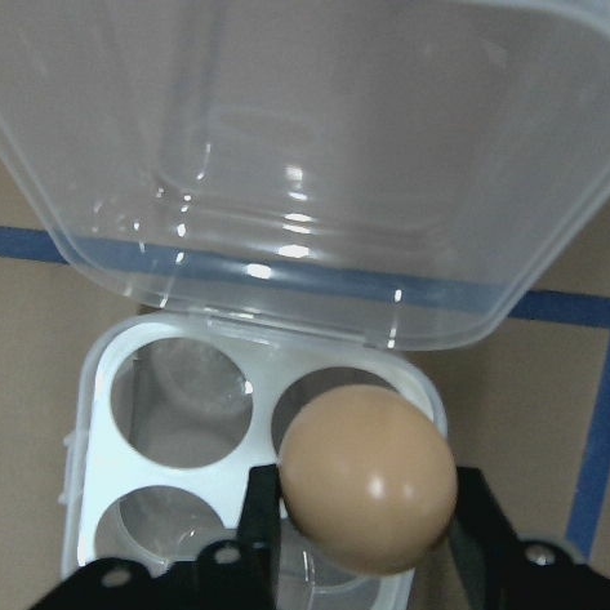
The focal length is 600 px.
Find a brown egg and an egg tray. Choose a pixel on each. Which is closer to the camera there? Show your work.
Brown egg: at (368, 464), depth: about 14.1 cm
Egg tray: at (190, 400), depth: about 19.8 cm
Depths: 14.1 < 19.8
Answer: brown egg
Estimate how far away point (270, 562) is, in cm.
11.5
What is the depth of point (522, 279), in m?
0.189
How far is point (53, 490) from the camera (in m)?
0.211
